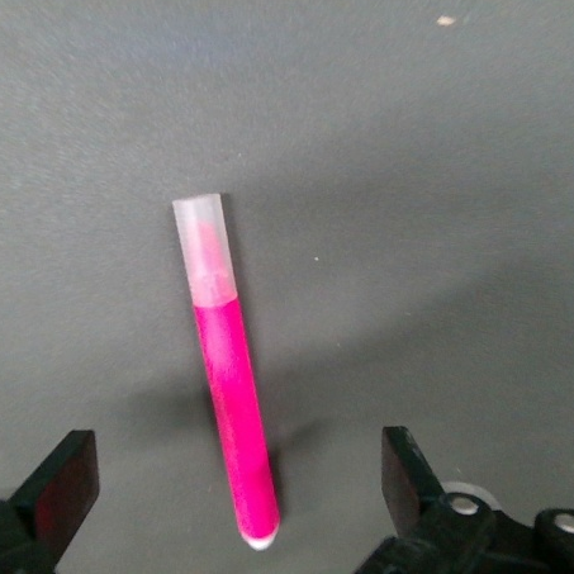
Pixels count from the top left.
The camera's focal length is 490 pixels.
distance from camera to the pink marker at pixel 223,384? [millimetres] A rough figure will do.
Its depth is about 170 mm.
I'd like to know the width of the pink marker at pixel 223,384. [millimetres] A rough figure will do.
Just about 15 mm.
